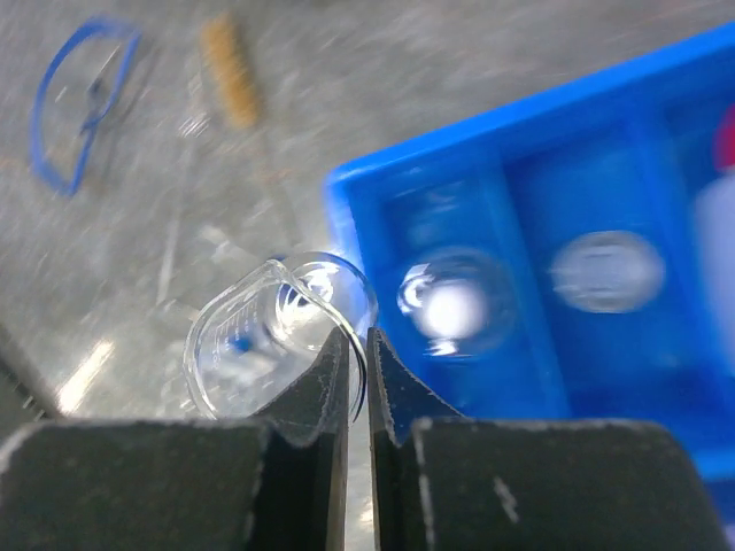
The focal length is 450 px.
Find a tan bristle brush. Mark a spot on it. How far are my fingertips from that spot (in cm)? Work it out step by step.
Where the fingertips would meet: pixel (359, 339), depth ≈ 14.9 cm
Tan bristle brush: pixel (221, 45), depth ≈ 35.4 cm
Forward = object depth - fingertip depth = 35.4 - 14.9 = 20.5 cm
Right of the fingertips ≈ -11.3 cm
Down from the fingertips ≈ -20.4 cm
Straight-line distance = √(forward² + right² + down²) = √(20.5² + (-11.3)² + (-20.4)²) = 31.0 cm
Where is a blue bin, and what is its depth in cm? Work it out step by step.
Location: (603, 154)
Edges: (346, 252), (696, 252)
Span in pixels = 696 - 346 = 350 px
Actual span ≈ 20.6 cm
Distance = focal length · actual span / span in pixels = 450 · 20.6 / 350 = 26.5 cm
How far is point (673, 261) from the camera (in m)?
0.27
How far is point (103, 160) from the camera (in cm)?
41.2
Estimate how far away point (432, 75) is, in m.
0.33
